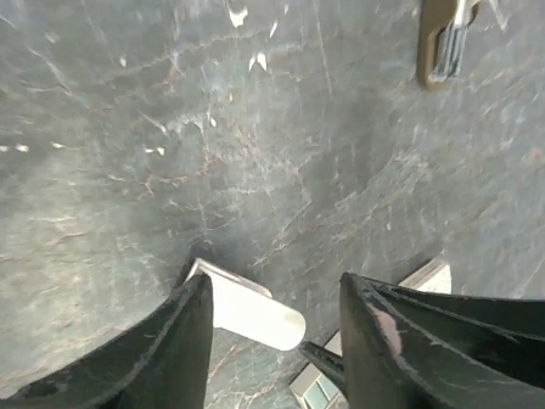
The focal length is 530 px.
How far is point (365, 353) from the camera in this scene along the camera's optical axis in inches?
3.71

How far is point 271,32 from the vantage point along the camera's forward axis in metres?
0.273

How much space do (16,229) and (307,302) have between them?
0.597 feet

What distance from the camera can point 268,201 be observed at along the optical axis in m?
0.296

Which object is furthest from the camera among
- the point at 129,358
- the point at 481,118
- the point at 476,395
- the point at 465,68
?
the point at 481,118

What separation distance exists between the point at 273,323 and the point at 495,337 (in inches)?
4.18

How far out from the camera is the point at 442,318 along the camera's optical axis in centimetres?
22.8

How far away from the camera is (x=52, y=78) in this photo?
212 millimetres

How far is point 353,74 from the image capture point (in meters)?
0.317

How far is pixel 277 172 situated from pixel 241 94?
50 millimetres

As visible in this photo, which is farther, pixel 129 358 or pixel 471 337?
pixel 471 337

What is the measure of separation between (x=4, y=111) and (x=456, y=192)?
33.0 cm

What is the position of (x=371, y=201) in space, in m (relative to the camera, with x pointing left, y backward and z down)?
(-0.067, -0.354, -0.002)

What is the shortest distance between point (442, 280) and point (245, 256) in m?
0.183

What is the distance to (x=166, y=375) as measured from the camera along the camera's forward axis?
8.3 centimetres

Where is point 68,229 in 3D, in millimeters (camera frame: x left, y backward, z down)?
(88, -229, 11)

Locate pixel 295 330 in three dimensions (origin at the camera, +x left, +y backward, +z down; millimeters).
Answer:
(-12, -274, 66)

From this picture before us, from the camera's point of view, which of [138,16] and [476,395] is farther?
[138,16]

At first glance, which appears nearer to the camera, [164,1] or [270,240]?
[164,1]

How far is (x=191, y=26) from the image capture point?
245 mm

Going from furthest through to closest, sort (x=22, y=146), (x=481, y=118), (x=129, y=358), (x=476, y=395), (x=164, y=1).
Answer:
(x=481, y=118) → (x=164, y=1) → (x=22, y=146) → (x=129, y=358) → (x=476, y=395)

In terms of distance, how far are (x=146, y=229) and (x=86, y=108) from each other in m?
0.062

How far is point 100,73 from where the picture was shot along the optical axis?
224 mm
